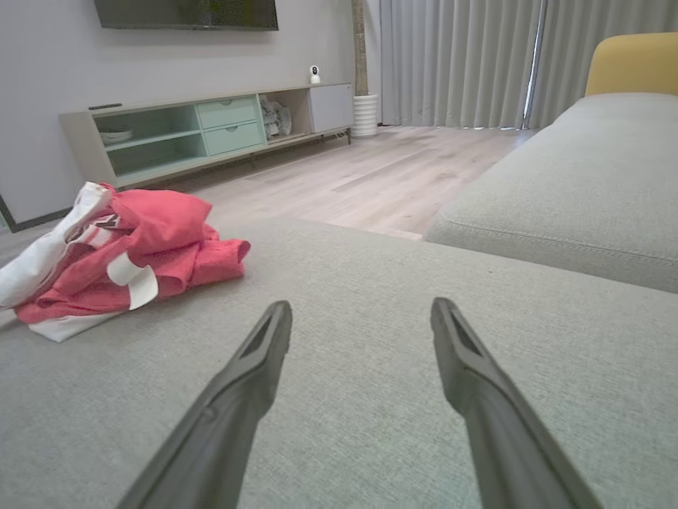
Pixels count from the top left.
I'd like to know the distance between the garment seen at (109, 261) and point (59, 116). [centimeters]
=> 213.3 centimeters
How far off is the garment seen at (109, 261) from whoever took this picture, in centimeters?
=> 28.0 centimeters
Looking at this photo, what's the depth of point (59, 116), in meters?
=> 1.858 meters
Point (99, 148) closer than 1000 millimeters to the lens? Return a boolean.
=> false
